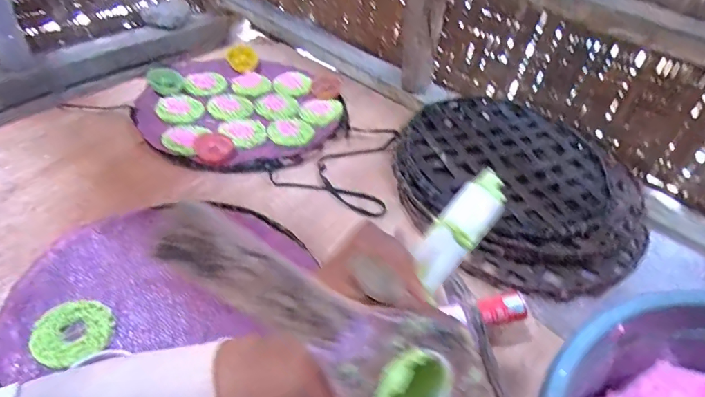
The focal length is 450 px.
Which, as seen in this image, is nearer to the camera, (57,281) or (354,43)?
(57,281)

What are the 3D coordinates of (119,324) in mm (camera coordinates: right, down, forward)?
(-269, 145, 518)

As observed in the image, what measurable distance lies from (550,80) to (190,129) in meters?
0.696

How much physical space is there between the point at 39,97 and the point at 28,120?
351 mm

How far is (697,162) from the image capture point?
76.0 centimetres

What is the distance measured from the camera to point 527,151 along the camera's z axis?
0.803 m

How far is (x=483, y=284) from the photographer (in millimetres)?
618

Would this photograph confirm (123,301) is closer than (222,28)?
Yes

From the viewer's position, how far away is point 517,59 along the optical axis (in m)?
0.918

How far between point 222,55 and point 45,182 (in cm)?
46.8

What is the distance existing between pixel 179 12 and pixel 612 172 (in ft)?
4.044

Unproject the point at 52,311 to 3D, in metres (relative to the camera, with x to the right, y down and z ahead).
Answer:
(-0.340, 0.128, 0.510)

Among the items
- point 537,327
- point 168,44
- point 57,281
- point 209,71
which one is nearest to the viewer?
point 57,281

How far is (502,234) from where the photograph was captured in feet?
2.119

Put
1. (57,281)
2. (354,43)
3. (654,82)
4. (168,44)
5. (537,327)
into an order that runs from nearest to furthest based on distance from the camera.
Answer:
1. (57,281)
2. (537,327)
3. (654,82)
4. (354,43)
5. (168,44)

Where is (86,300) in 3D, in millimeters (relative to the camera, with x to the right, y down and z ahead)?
(-309, 119, 523)

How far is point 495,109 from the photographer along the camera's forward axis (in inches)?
34.99

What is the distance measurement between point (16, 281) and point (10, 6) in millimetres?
831

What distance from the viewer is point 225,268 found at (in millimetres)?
169

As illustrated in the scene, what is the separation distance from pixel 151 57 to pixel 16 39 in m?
0.313

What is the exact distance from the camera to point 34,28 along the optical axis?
112.4 cm

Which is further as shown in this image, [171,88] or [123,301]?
[171,88]

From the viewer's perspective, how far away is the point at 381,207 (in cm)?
69.6
